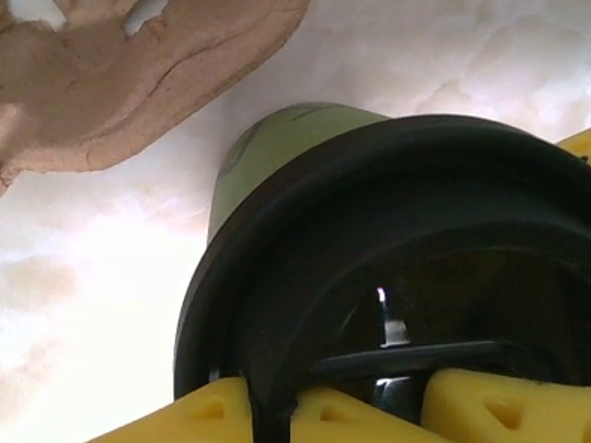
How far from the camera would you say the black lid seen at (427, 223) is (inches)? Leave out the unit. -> 3.2
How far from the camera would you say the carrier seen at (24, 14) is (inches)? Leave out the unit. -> 6.7
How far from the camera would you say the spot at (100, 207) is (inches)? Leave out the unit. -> 7.6
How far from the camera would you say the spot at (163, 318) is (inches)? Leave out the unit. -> 8.3
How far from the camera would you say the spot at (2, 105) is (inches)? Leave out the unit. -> 5.9
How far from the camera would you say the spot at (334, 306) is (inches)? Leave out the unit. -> 3.2
